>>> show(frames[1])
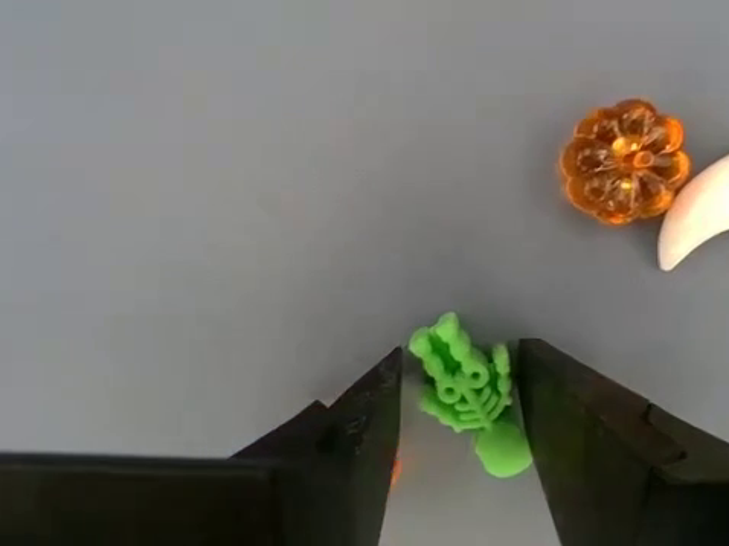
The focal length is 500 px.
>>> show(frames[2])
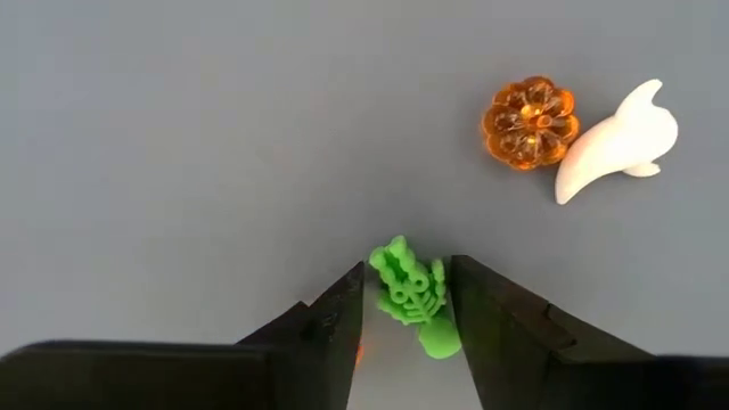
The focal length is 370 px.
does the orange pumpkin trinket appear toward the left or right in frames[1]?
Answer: Right.
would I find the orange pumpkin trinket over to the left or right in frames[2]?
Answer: Right.
